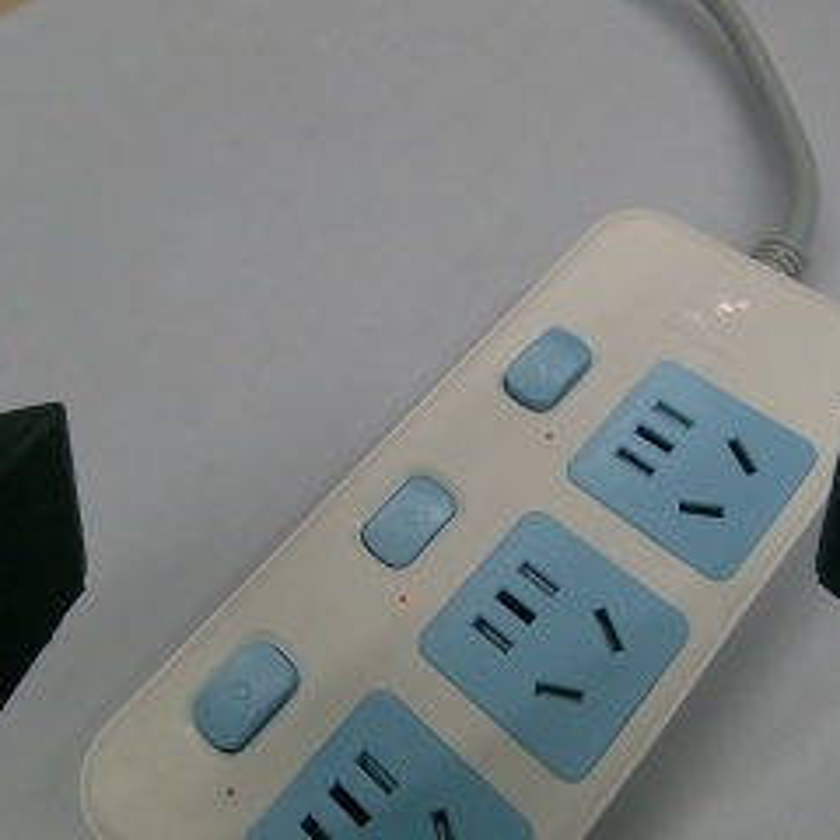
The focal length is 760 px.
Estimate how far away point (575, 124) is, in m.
0.227
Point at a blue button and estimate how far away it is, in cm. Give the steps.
Position in the image: (250, 691)
Opposite edges: (204, 736), (286, 655)
Size in the image = sqrt((286 - 204)^2 + (736 - 655)^2) = 115 px
Physical size: about 1.9 cm
Depth = focal length * physical size / size in the image = 760 * 1.9 / 115 = 12.6 cm
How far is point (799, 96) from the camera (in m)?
0.220
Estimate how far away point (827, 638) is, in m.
0.150
